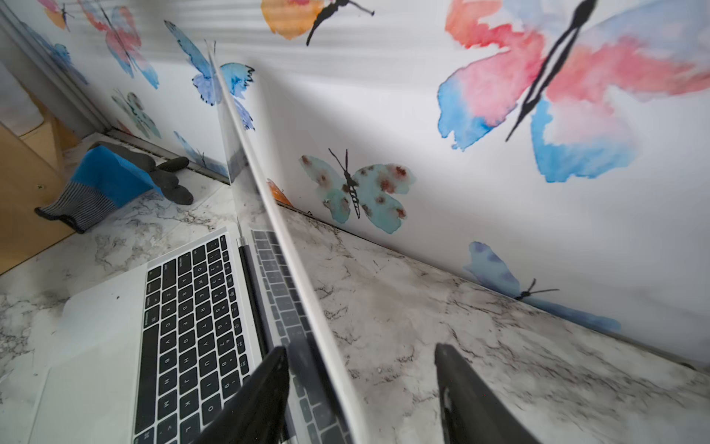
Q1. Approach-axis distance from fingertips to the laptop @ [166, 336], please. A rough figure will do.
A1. roughly 0.12 m

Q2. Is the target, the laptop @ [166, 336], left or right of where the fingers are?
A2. left

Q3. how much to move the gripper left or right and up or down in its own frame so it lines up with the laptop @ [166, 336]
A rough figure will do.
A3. left 0.20 m, then down 0.13 m

